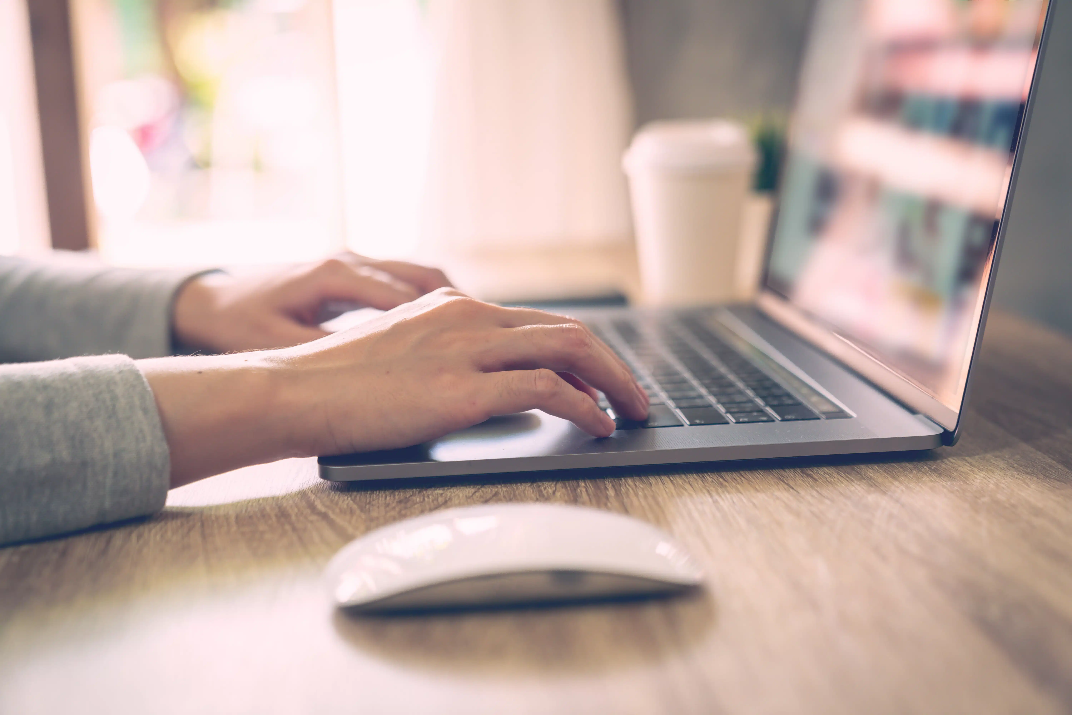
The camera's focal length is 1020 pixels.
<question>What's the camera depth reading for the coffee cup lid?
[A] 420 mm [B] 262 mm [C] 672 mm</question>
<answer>[C] 672 mm</answer>
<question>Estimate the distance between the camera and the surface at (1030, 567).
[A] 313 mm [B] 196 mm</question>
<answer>[A] 313 mm</answer>
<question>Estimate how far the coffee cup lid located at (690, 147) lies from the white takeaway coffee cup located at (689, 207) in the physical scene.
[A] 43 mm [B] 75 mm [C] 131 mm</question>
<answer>[A] 43 mm</answer>
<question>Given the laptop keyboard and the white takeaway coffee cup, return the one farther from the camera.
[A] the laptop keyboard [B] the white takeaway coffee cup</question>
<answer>[B] the white takeaway coffee cup</answer>
